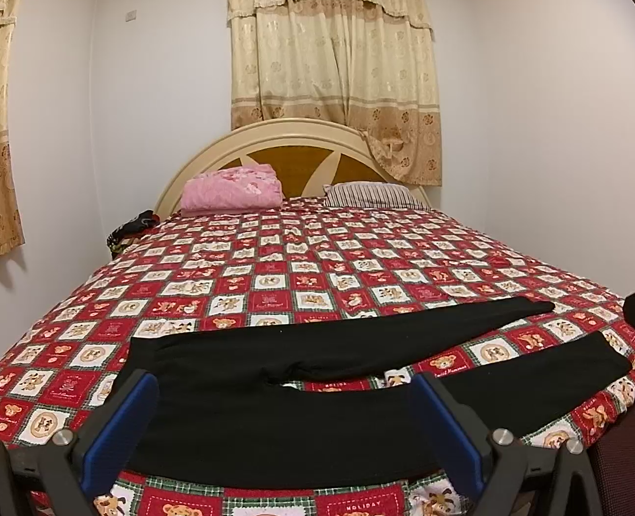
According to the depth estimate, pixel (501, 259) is 88.0 cm from the camera.
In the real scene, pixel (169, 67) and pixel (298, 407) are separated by 223.7 cm, point to point.
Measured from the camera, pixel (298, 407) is 34.0 cm away.
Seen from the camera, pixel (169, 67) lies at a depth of 161.9 cm.
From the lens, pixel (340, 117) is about 191.6 cm away.
